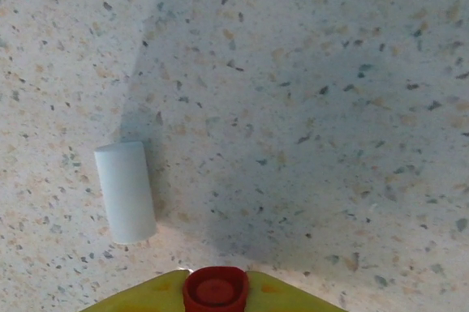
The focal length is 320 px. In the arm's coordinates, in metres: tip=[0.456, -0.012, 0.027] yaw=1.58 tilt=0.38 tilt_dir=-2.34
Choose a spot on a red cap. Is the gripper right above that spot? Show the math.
Red cap: pixel (215, 288)
Spot straight below the gripper: (215, 290)
Offset right in the picture ≈ 0.003 m
Offset up in the picture ≈ 0.008 m
Picture right, in the arm's axes = (cos(yaw), sin(yaw)) = (cos(1.58), sin(1.58)) = (-0.009, 1.000)
Picture up, in the arm's axes = (-sin(yaw), cos(yaw)) = (-1.000, -0.009)
Move = offset right × picture right + offset up × picture up = 0.003 × (-0.009, 1.000) + 0.008 × (-1.000, -0.009) = (-0.008, 0.003) m
Target = tip + move = (0.456, -0.012) + (-0.008, 0.003) = (0.448, -0.009) m
Distance to move = √((-0.008)² + 0.003²) = 0.009 m
Lined up (within 0.02 m)? 0.009 < 0.02, so yes
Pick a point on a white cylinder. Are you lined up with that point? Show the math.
White cylinder: pixel (126, 191)
Spot straight below the gripper: (215, 290)
Offset right in the picture ≈ -0.029 m
Offset up in the picture ≈ 0.028 m
Picture right, in the arm's axes = (cos(yaw), sin(yaw)) = (cos(1.58), sin(1.58)) = (-0.009, 1.000)
Picture up, in the arm's axes = (-sin(yaw), cos(yaw)) = (-1.000, -0.009)
Move = offset right × picture right + offset up × picture up = -0.029 × (-0.009, 1.000) + 0.028 × (-1.000, -0.009) = (-0.028, -0.029) m
Target = tip + move = (0.456, -0.012) + (-0.028, -0.029) = (0.428, -0.041) m
Distance to move = √((-0.028)² + (-0.029)²) = 0.040 m
Lined up (within 0.02 m)? 0.040 ≥ 0.02, so no
